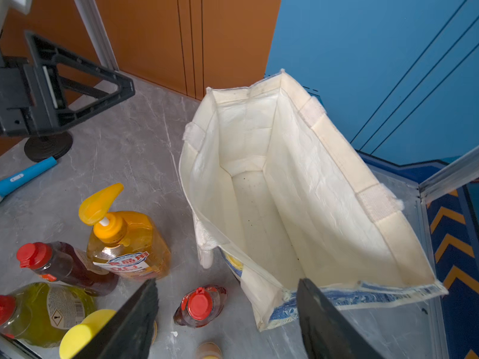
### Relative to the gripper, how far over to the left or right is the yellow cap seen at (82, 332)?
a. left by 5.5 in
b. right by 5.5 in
a

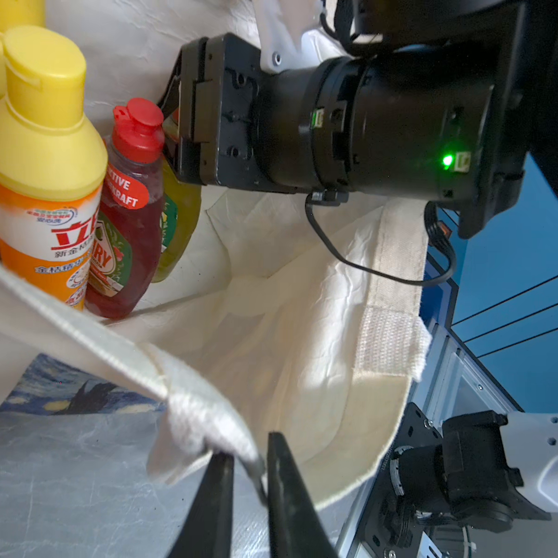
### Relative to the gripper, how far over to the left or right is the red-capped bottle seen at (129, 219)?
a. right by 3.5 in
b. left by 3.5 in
b

